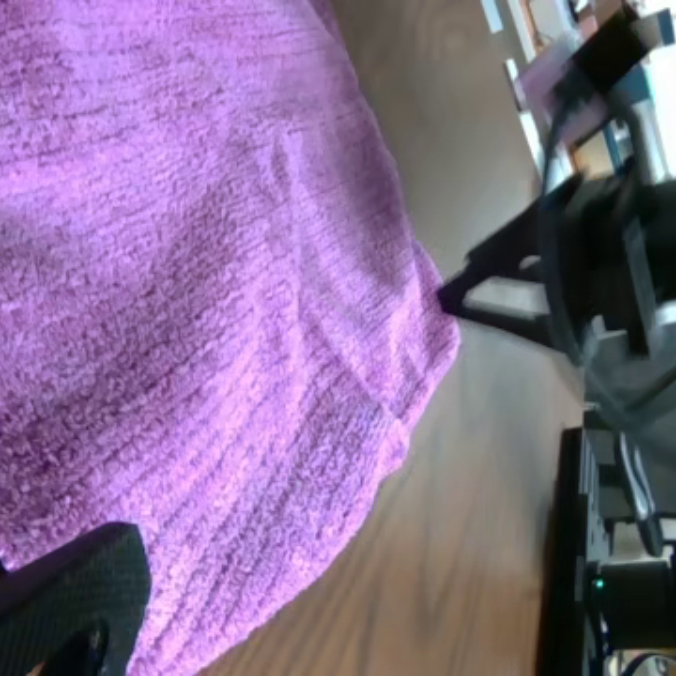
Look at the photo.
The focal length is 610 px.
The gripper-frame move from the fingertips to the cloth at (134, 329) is 8 cm to the left, 0 cm up and 8 cm forward.
